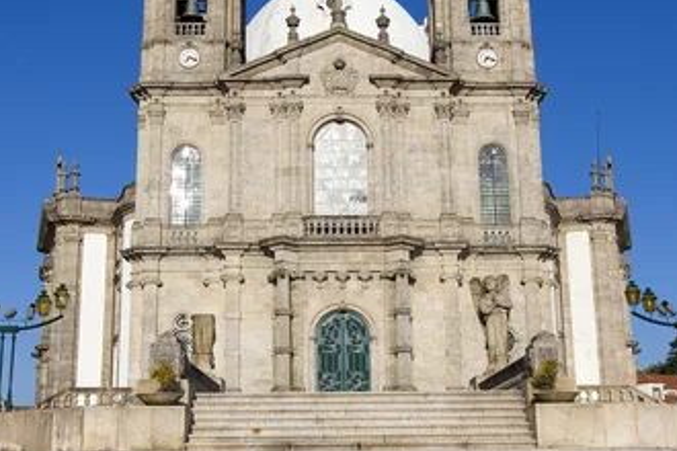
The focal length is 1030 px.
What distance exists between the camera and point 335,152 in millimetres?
32403

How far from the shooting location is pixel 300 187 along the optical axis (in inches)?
1244

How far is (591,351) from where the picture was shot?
3421cm

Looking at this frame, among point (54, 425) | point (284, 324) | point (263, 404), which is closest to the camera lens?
point (54, 425)

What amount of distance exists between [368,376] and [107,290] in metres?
10.9

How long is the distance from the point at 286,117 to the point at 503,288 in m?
10.1

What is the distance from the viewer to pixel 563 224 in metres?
36.1

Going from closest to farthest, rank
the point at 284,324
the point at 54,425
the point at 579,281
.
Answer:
the point at 54,425 < the point at 284,324 < the point at 579,281

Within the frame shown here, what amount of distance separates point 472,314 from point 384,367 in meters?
3.11

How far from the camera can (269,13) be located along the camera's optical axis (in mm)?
50789

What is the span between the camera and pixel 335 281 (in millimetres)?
30528

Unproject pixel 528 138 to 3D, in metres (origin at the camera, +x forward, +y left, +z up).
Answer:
(32.30, -5.98, 2.75)

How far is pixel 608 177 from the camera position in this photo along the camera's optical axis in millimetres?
37437

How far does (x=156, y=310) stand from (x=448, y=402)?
11726 mm

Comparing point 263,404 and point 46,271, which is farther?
point 46,271

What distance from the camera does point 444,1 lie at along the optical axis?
3421cm

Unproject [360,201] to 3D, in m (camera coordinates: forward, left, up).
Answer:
(31.95, -0.67, 0.73)

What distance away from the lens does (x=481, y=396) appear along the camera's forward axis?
2164cm

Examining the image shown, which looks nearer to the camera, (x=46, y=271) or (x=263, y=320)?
(x=263, y=320)

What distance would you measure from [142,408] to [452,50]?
1885cm

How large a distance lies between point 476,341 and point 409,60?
909 centimetres

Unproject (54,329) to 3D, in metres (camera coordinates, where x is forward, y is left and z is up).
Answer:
(35.60, 9.67, -3.52)

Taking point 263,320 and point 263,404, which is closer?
point 263,404
